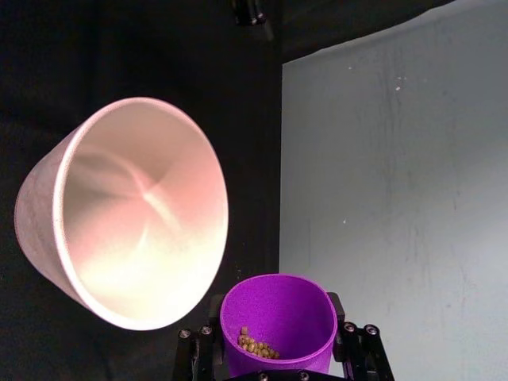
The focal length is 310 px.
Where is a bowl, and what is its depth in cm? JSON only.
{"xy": [128, 215], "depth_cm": 24.9}
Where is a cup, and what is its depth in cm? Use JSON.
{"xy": [278, 313], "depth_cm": 16.4}
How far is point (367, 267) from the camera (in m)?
0.708
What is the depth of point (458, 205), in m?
0.646
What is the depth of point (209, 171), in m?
0.242
